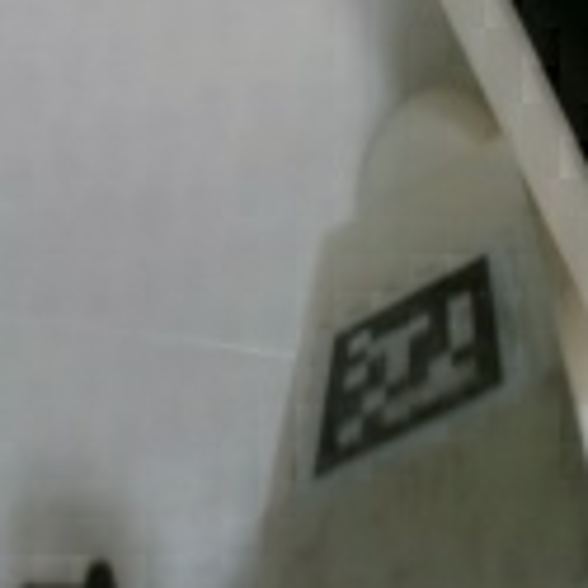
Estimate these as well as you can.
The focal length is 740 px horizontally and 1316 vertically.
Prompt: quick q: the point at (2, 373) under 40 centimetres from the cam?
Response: Yes.

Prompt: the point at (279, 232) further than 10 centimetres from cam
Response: Yes.

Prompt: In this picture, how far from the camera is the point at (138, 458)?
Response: 15.7 centimetres.

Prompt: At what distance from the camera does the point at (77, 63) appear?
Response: 14.2 centimetres.

